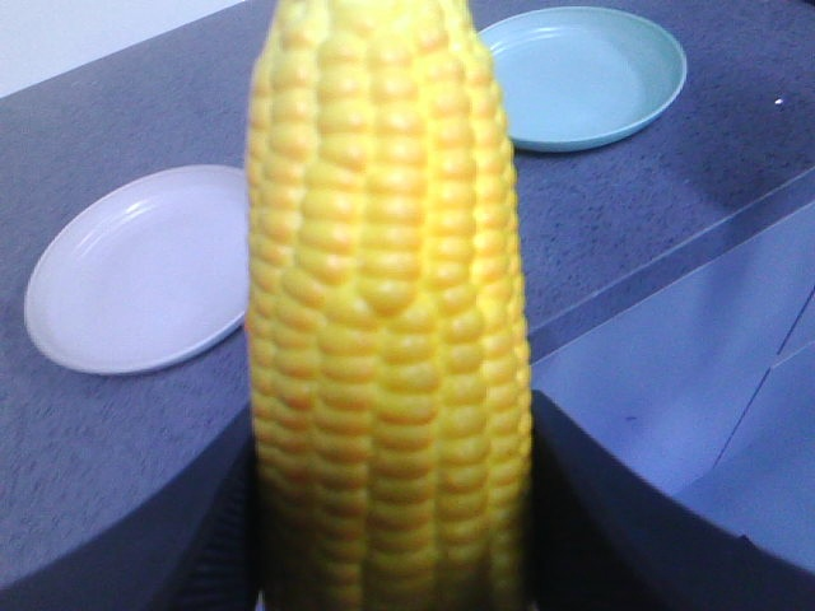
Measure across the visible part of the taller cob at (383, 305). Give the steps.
Physical span ≈ 4.2 cm
Endpoints: (250, 305), (522, 305)
Apparent span = 522 - 250 = 272 px
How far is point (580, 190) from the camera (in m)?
0.49
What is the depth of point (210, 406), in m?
0.42
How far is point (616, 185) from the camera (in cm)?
49.4
